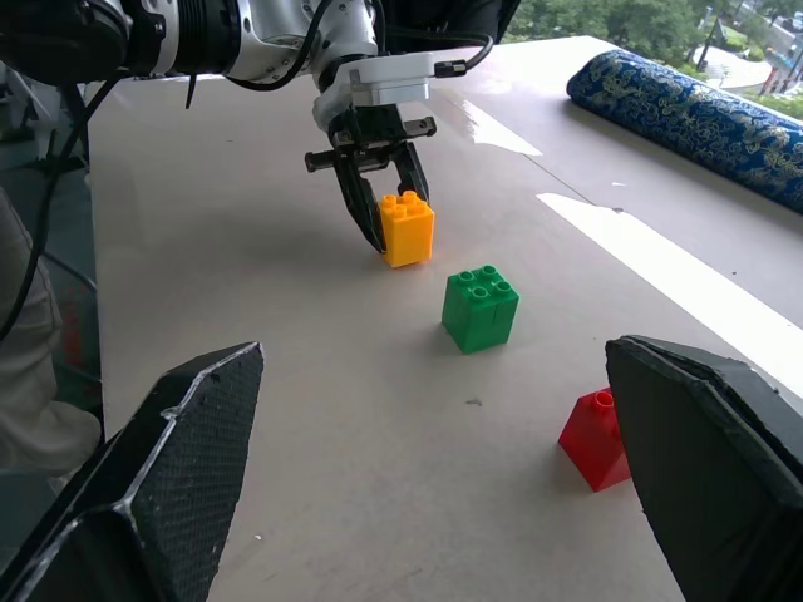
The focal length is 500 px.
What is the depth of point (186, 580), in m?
0.066
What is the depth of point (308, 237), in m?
0.375
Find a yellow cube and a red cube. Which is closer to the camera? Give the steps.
Yellow cube: at (408, 218), depth ≈ 33.3 cm
Red cube: at (590, 439), depth ≈ 22.8 cm
Compare the depths: 22.8 < 33.3
Closer: red cube
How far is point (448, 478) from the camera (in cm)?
23.5
